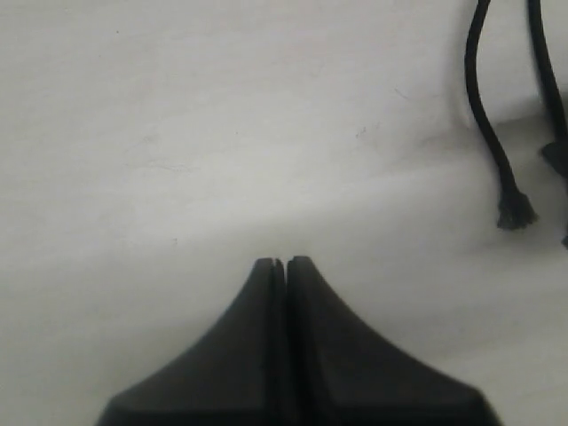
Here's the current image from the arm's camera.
sensor-to-spot at pixel (171, 264) distance = 27 centimetres
Euclidean distance the spot at pixel (120, 39) to the spot at pixel (171, 264) = 15 centimetres
range the spot at pixel (342, 295) to the spot at pixel (247, 327) = 20 centimetres
depth at the spot at pixel (225, 35) = 28 centimetres
closer: the spot at pixel (247, 327) or the spot at pixel (104, 274) = The spot at pixel (247, 327)
camera-to-spot at pixel (442, 194) distance = 27 centimetres
